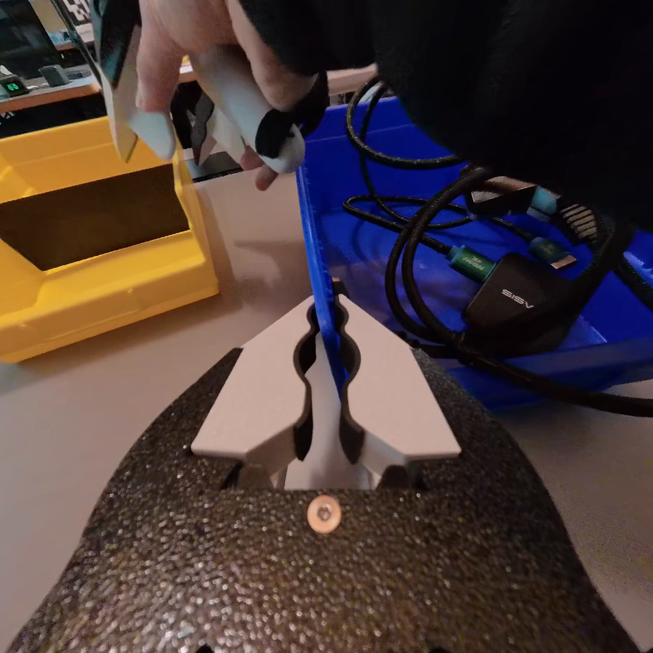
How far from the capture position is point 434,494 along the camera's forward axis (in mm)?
57

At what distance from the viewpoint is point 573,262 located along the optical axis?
0.196 metres

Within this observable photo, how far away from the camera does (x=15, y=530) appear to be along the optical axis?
16.2 cm

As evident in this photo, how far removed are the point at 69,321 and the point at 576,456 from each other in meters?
0.359

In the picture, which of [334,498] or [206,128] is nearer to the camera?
[334,498]

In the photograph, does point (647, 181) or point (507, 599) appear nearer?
point (507, 599)

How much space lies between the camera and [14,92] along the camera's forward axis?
1153 mm

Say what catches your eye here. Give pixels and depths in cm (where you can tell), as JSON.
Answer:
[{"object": "black HDMI switch", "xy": [508, 300], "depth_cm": 18.3}, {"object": "dark sleeve", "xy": [495, 70], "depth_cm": 6.3}, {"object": "yellow bin", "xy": [106, 307], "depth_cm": 21.8}, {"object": "beige table", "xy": [254, 247], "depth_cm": 31.8}, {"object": "blue bin", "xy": [318, 219]}]

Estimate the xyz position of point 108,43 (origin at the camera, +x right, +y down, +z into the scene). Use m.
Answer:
(-0.123, -0.160, 0.155)

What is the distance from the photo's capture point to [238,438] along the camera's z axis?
0.067 meters

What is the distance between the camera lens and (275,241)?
322 millimetres

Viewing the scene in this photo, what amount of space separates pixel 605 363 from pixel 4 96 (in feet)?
6.762

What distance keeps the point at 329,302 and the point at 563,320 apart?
132 mm

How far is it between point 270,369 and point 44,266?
15.26 inches

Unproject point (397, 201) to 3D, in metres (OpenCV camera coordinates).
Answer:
(0.081, -0.143, 0.315)

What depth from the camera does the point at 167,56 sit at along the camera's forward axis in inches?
5.72

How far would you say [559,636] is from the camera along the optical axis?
0.124 feet

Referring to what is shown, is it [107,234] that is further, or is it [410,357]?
[107,234]
